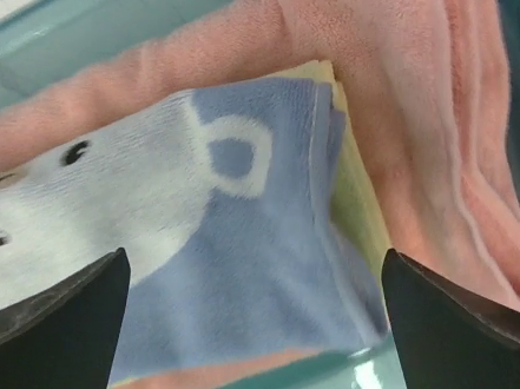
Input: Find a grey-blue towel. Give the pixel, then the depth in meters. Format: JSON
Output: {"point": [238, 271], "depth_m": 0.205}
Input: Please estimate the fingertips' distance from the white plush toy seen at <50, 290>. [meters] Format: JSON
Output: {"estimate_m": null}
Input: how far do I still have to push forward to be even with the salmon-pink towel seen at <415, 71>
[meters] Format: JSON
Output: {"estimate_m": 0.058}
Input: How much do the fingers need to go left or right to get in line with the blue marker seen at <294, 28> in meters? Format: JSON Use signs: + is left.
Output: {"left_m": null}
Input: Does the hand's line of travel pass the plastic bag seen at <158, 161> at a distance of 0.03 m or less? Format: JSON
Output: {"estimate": null}
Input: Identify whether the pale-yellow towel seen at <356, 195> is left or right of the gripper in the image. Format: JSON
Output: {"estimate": "right"}
